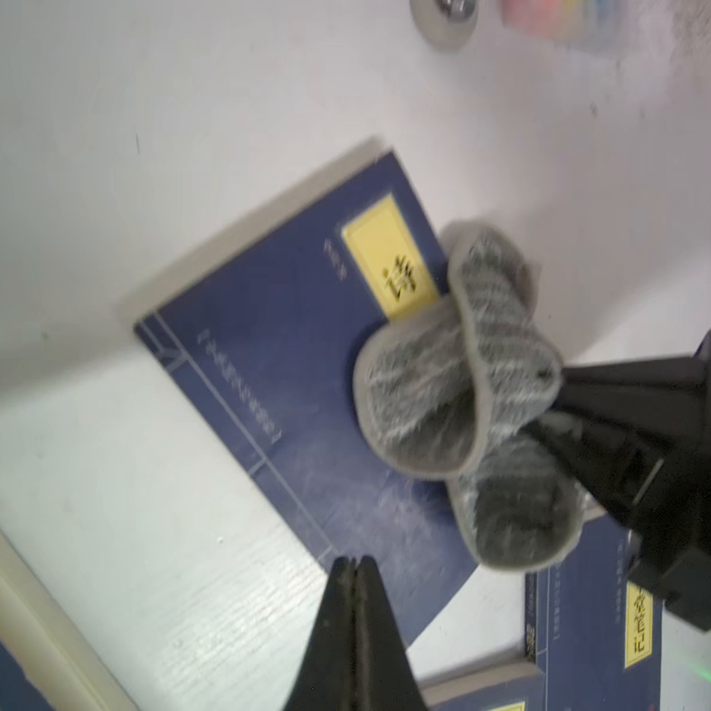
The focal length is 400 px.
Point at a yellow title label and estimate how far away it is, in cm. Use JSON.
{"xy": [377, 235], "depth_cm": 17.5}
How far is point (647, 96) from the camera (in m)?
0.28
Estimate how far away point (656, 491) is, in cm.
16.5
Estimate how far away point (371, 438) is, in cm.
17.4
